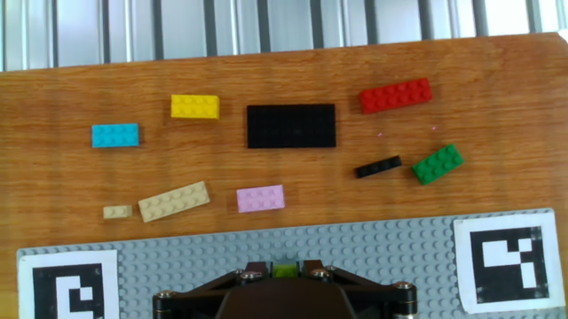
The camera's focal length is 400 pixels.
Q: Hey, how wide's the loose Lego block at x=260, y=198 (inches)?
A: about 0.6 in
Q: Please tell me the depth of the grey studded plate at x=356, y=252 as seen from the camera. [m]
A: about 0.284 m
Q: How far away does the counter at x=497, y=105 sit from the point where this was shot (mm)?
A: about 293 mm
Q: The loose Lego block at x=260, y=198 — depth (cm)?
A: about 28.2 cm
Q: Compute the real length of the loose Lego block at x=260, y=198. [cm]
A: about 3.3 cm
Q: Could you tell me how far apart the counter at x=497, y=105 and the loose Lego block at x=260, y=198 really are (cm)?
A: about 18.5 cm
